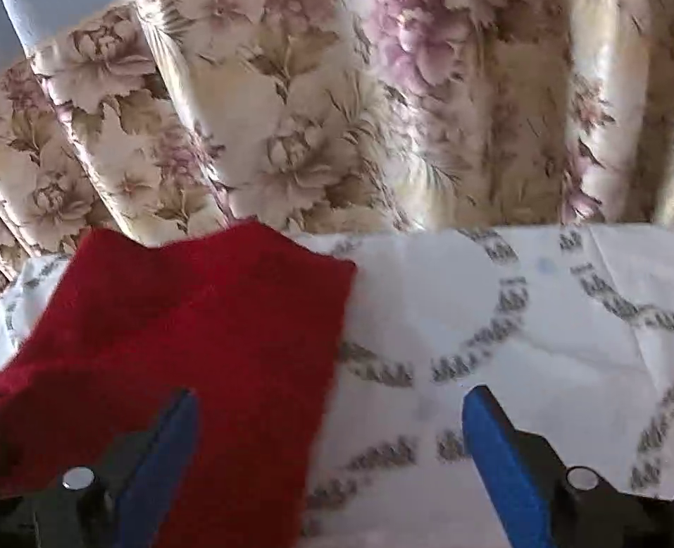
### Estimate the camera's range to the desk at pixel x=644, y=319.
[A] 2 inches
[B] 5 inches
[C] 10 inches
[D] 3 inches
[C]

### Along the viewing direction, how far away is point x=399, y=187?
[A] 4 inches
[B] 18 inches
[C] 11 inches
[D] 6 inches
[B]

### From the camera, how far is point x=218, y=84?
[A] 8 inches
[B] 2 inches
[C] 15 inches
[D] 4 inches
[C]

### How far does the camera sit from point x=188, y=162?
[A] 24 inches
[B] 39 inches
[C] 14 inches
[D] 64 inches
[A]

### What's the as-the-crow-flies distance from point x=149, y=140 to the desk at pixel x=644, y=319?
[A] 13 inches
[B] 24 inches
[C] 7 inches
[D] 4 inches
[B]

